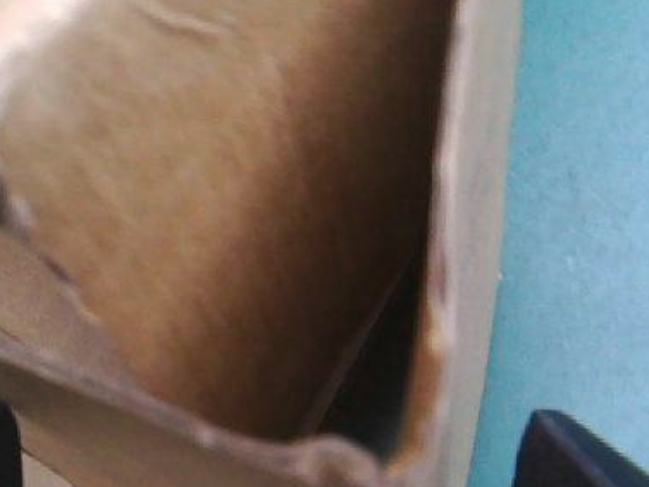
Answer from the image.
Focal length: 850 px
Measured point to point, the surface at x=584, y=302 and the surface at x=62, y=305 are 172 millimetres apart.
The distance from the camera to the surface at x=584, y=302 comes out to 261 millimetres.
From the lens, the surface at x=565, y=14 is about 291 millimetres away.
From the viewpoint, the surface at x=4, y=289 is farther than the surface at x=593, y=320 by approximately 41 millimetres.
The camera sees the surface at x=62, y=305 at a depth of 294 millimetres.
The surface at x=388, y=389 appears at a camera distance of 256 millimetres.
The surface at x=624, y=157 sits 272 millimetres from the camera.
